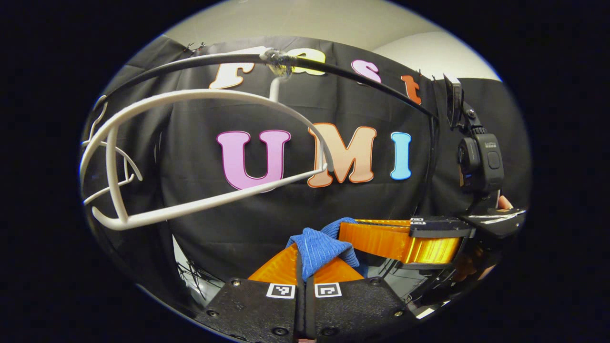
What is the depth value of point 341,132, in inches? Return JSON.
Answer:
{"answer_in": 26.2}
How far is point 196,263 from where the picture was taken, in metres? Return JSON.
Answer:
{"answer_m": 0.560}
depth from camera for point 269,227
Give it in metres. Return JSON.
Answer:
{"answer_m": 0.612}
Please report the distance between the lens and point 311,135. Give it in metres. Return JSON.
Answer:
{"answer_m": 0.641}
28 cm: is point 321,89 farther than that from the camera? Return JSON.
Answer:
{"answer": true}
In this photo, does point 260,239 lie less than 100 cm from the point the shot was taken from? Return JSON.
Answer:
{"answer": true}
